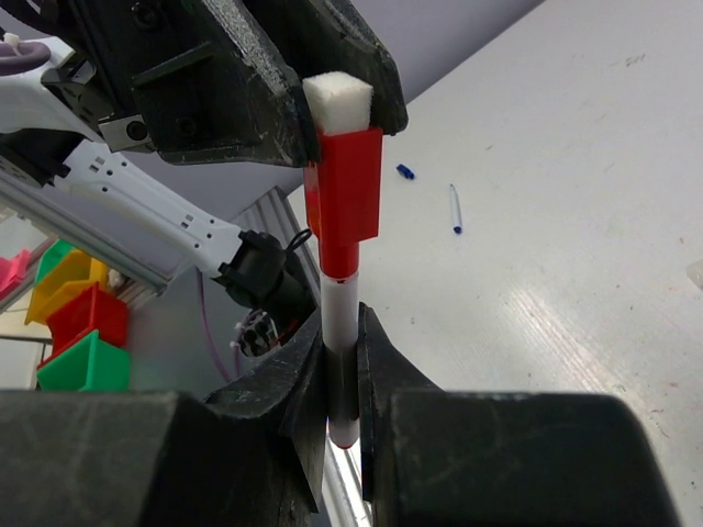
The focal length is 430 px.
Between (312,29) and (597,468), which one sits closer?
(597,468)

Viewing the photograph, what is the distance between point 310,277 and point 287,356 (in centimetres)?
57.2

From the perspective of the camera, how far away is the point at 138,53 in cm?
11.9

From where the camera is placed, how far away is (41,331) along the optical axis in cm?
113.3

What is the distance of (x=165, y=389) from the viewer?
0.689 meters

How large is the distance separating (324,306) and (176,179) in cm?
74.5

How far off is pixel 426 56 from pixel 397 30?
79 mm

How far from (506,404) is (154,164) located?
2.632ft

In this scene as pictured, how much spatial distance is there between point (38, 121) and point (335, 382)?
0.339 meters

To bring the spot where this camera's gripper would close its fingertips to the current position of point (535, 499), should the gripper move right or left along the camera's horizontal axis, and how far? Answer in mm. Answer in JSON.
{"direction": "right", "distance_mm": 17}

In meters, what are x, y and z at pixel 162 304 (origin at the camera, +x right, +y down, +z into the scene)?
(-0.379, 0.083, 0.824)

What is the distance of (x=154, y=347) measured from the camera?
764 mm

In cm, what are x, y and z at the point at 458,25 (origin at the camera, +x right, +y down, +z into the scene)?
(17.8, -42.5, 77.2)

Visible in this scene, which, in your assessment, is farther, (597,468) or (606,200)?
(606,200)

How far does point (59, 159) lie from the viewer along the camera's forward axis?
0.421m

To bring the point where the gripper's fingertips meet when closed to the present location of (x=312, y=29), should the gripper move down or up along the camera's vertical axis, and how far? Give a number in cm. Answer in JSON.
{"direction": "up", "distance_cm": 6.4}

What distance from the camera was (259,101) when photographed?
76 mm

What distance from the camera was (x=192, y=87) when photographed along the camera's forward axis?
4.69 inches

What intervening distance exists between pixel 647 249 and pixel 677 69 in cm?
27.0

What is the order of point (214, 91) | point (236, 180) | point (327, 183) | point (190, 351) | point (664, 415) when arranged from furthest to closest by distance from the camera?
point (236, 180)
point (190, 351)
point (664, 415)
point (214, 91)
point (327, 183)

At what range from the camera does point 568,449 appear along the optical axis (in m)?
0.031

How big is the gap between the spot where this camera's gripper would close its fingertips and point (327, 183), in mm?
76

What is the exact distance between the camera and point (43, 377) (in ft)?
2.456

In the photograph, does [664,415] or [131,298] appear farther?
[131,298]

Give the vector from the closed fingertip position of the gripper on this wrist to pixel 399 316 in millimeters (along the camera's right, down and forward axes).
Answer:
(55, 52, 399)

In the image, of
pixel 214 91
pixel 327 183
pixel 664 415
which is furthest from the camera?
pixel 664 415

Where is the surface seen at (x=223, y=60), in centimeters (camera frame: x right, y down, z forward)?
(-2.7, -4.0, 8.5)
